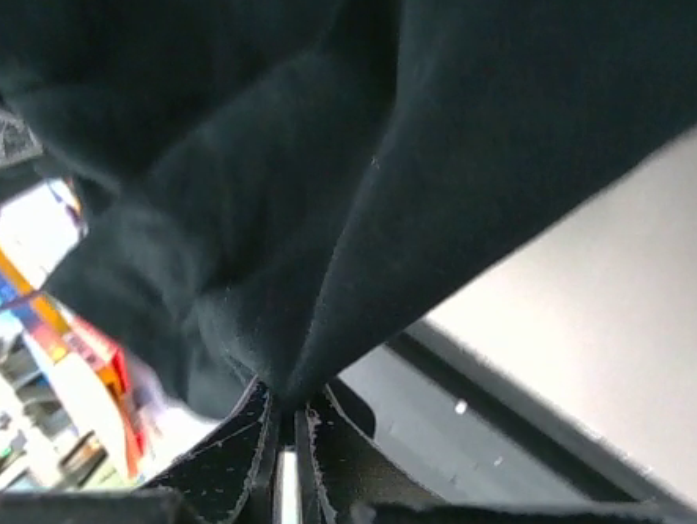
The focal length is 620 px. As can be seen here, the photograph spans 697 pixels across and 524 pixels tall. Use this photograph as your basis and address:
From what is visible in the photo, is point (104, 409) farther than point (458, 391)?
Yes

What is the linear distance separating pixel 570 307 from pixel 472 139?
85 millimetres

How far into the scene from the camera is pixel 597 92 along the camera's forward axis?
0.520 ft

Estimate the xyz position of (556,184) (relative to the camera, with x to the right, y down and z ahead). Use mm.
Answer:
(55, -20, 170)

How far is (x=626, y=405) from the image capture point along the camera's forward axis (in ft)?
0.742

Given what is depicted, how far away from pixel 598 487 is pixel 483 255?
0.499 feet

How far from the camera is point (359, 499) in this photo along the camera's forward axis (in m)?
0.072

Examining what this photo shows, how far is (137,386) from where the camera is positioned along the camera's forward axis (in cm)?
74.1

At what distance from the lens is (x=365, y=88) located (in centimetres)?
19.6

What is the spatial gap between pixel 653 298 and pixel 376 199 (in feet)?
0.313

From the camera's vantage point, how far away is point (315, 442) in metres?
0.093

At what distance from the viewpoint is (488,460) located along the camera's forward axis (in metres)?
0.305

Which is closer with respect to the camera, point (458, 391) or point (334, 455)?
point (334, 455)

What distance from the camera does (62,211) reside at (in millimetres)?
581

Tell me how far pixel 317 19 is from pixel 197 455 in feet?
0.501

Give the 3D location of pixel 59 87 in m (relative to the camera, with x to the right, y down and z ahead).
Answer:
(-0.089, -0.054, 0.185)

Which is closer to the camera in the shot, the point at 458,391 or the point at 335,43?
the point at 335,43
